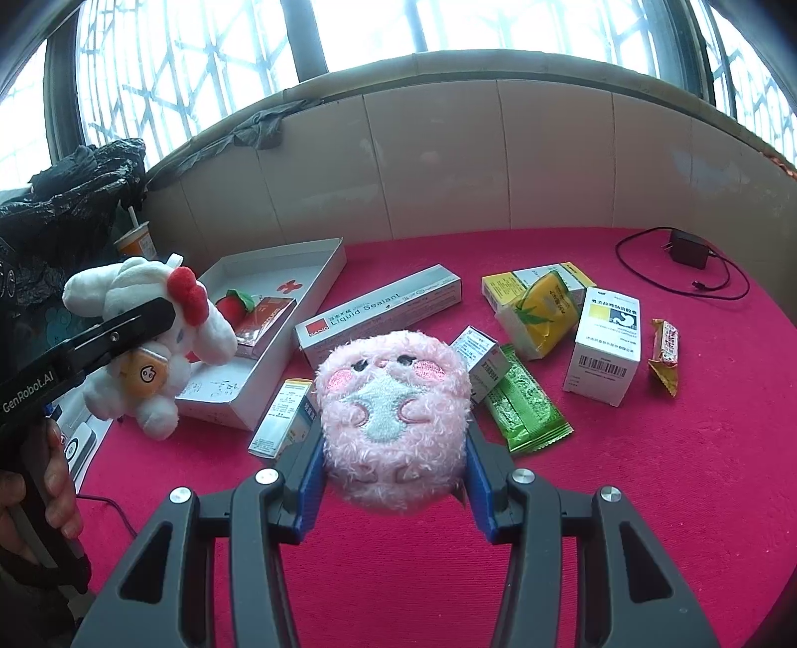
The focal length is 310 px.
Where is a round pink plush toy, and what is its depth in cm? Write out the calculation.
Pixel: (394, 395)
Endpoints: (323, 430), (468, 413)
Size in pixels = sqrt((468 - 323)^2 + (430 - 413)^2) = 146 px
Actual size: about 5.0 cm
Distance = focal length * actual size / size in pixels = 310 * 5.0 / 146 = 10.6 cm
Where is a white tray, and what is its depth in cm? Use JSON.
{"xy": [225, 386], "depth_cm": 28.8}
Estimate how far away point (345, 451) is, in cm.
9.3
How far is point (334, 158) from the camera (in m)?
0.418
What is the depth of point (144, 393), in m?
0.121
